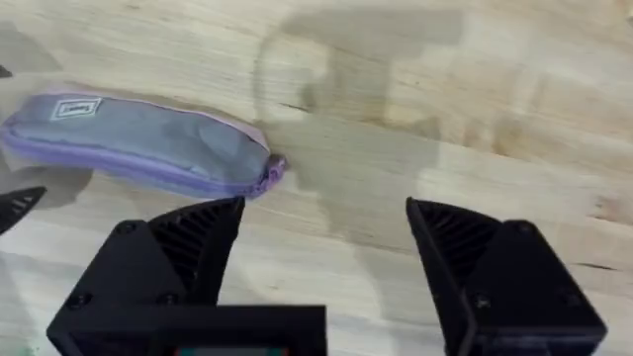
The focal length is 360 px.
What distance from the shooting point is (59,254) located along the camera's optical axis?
1.310ft

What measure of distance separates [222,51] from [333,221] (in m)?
0.210

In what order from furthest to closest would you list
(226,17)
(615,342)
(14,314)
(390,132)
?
(615,342) → (14,314) → (390,132) → (226,17)

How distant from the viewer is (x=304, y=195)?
0.394 meters

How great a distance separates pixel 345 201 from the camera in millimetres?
398

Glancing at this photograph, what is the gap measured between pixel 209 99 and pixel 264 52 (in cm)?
7.2

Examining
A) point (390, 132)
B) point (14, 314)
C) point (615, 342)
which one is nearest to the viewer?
point (390, 132)

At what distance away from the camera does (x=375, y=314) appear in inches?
17.34

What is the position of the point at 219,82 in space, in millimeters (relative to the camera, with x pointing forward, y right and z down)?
(357, -101, -89)

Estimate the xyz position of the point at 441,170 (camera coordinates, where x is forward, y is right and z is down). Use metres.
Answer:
(0.394, 0.131, -0.002)

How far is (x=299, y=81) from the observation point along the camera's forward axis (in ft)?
1.183

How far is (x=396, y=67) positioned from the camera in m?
0.362

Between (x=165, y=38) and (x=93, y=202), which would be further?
(x=93, y=202)

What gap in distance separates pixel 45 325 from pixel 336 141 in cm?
40.1

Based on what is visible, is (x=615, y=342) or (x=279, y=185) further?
(x=615, y=342)

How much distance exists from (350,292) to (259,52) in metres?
0.287

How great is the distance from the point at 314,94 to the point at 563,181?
29.5 cm

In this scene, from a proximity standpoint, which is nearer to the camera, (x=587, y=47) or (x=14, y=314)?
(x=587, y=47)

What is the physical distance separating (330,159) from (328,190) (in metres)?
0.034

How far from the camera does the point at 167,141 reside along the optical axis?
0.304 m

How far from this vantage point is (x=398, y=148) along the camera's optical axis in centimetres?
38.5

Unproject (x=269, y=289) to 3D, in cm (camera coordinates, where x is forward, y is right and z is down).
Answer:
(42.4, -6.0, 13.7)

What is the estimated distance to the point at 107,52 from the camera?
0.344 meters
